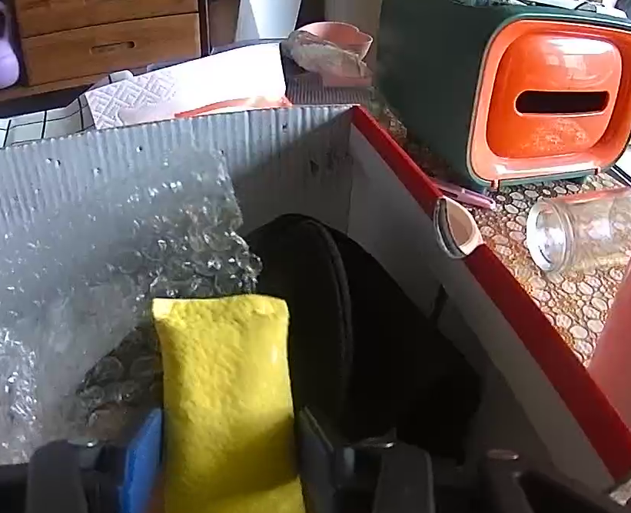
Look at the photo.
Distance of the orange-fronted organiser at pixel (551, 98) from the lens? 0.390 meters.
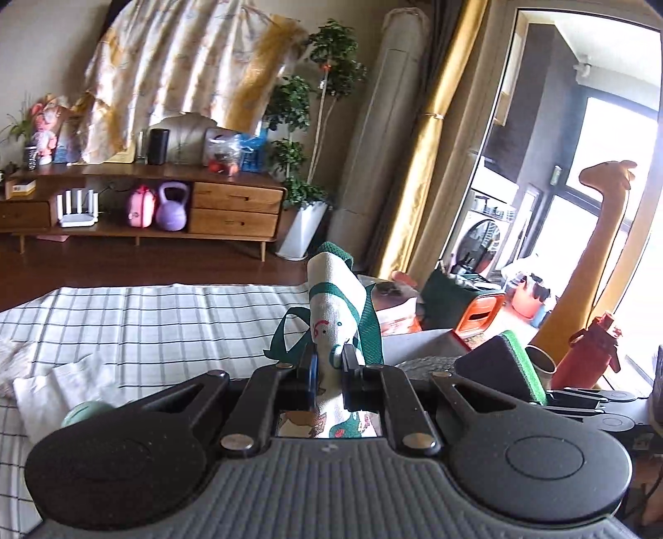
Distance of the spot at (254, 207) from the lens? 1.683 meters.
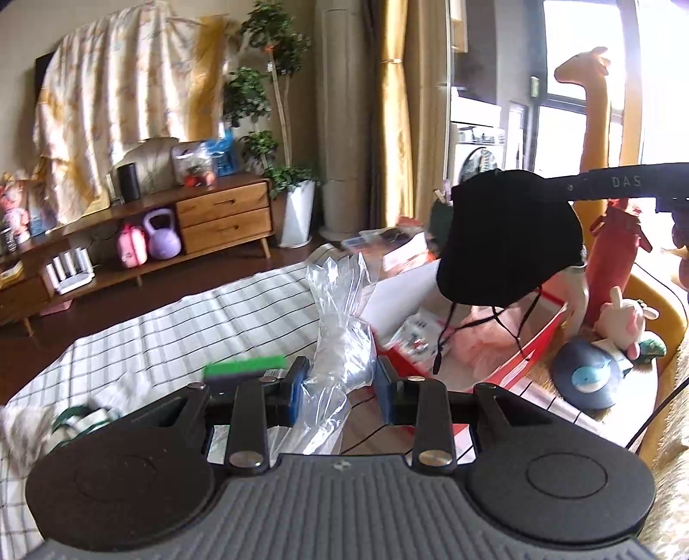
Distance of the checked tablecloth at pixel (181, 332) from the lens? 0.535 meters.
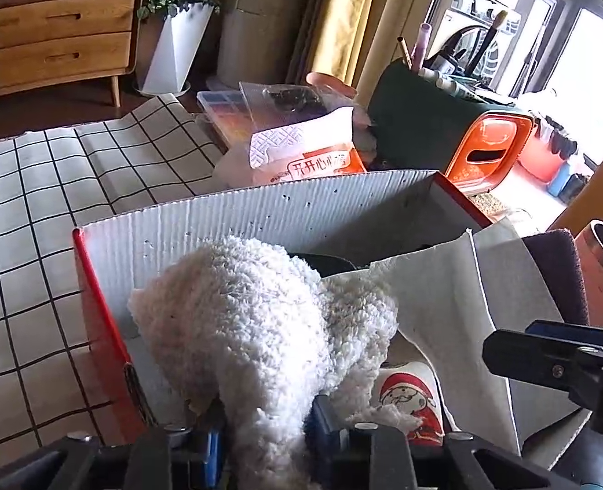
Distance of the orange-and-white packet at pixel (304, 154) from the lens? 0.363 meters.
